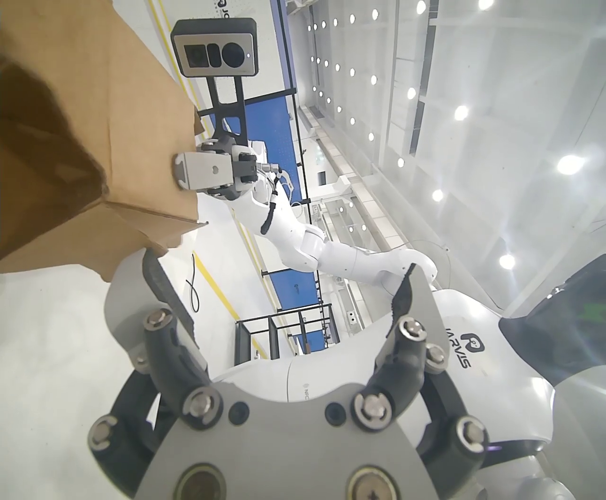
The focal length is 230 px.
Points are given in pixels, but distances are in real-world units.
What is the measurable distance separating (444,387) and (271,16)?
116.76 inches

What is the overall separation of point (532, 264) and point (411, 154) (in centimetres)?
299.4

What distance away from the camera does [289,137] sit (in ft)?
9.17

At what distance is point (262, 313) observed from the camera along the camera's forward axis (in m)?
3.81

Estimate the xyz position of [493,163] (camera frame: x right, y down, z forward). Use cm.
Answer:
(306.2, -135.9, 321.0)

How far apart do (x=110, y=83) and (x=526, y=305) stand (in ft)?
16.27

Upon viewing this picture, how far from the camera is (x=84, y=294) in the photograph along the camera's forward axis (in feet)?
0.87

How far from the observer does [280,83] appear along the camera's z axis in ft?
7.80

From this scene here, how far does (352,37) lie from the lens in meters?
5.14

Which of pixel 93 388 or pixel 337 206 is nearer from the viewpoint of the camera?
pixel 93 388

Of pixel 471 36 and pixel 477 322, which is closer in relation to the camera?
pixel 477 322

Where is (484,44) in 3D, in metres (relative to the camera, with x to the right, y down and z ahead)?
(2.701, -2.898, 2.770)

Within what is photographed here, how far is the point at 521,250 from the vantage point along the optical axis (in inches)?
125.04

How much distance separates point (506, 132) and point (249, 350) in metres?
4.46

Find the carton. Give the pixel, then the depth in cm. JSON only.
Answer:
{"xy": [91, 141], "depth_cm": 6.1}

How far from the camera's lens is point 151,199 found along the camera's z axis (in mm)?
94

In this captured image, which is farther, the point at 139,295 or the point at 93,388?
the point at 93,388

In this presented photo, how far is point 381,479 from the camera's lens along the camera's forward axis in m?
0.05
